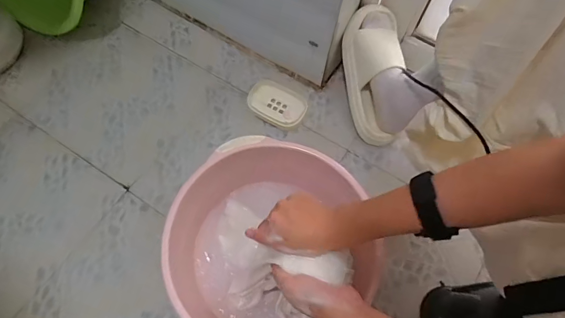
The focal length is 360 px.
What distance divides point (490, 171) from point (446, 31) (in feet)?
0.70

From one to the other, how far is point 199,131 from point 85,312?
365 mm

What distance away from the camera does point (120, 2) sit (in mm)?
838

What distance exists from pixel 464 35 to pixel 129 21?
0.70 m

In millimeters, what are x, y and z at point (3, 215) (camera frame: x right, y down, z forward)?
(-494, 101, 630)

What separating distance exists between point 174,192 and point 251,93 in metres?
0.25

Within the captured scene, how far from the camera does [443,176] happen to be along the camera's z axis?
35.4 cm

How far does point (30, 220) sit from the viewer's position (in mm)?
631

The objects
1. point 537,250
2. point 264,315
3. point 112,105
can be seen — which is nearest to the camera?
point 537,250

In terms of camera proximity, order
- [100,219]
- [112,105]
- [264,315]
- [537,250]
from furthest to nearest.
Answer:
[112,105] > [100,219] > [264,315] > [537,250]

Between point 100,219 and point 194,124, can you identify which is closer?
point 100,219

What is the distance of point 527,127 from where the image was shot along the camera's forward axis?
41.7 centimetres

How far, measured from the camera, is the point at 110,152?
0.70 metres

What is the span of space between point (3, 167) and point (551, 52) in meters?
0.85

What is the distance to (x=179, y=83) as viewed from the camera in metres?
0.77

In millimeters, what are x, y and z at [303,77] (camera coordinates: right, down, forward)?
(44, -173, 775)

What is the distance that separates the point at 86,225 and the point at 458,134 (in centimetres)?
62.1

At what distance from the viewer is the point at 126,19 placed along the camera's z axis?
0.82 meters

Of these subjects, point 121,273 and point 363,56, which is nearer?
point 121,273

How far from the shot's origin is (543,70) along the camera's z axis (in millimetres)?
378

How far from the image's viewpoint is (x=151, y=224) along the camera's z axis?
639 millimetres

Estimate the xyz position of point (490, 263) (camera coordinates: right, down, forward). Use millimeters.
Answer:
(249, 125, 437)
